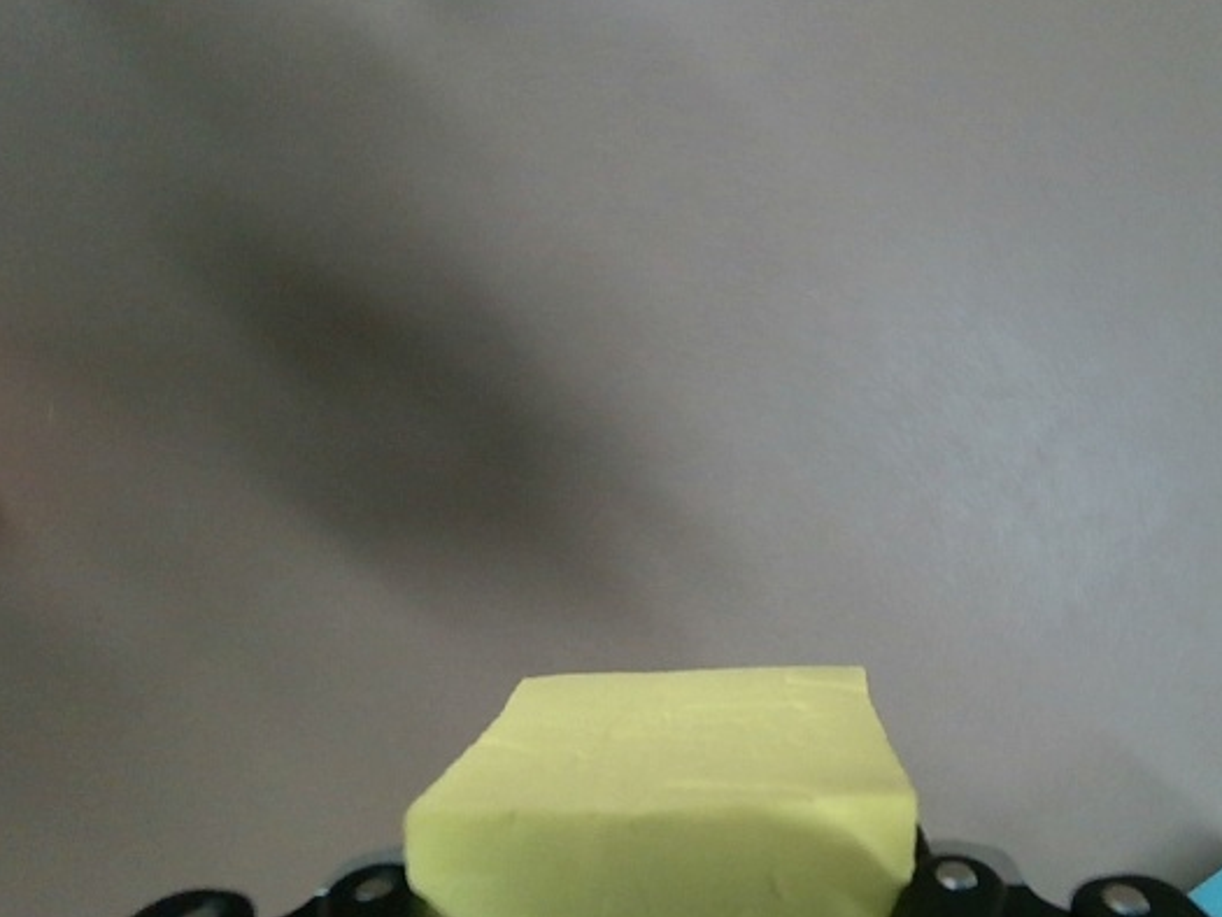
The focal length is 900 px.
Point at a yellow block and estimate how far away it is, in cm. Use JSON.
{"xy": [652, 841], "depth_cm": 10.7}
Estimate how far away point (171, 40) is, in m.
0.297
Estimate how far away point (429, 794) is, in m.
0.114
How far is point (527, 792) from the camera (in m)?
0.114
